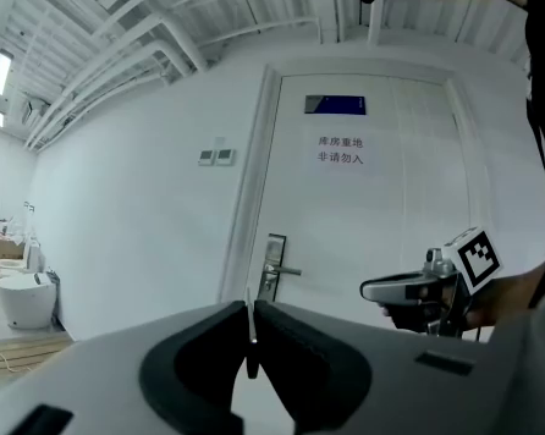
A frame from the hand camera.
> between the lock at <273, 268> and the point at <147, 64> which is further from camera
point at <147, 64>
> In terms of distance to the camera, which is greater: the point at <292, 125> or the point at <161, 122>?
point at <161, 122>
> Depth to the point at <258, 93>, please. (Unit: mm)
867
